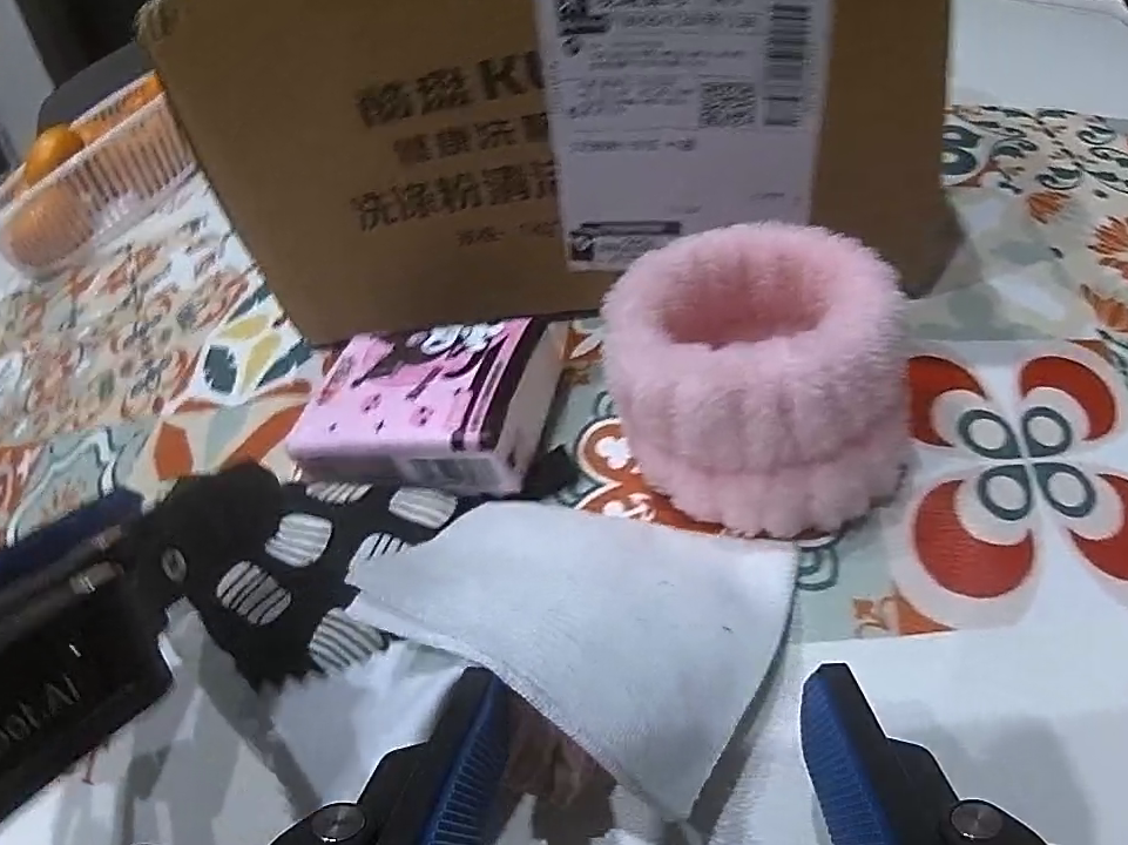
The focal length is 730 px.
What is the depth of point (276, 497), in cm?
14.1
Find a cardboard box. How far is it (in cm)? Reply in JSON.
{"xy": [371, 29], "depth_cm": 15.3}
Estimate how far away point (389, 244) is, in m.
0.215
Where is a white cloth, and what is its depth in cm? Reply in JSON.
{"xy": [639, 634], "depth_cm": 15.1}
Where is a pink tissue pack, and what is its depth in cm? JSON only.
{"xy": [450, 406], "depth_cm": 18.3}
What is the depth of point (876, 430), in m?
0.161
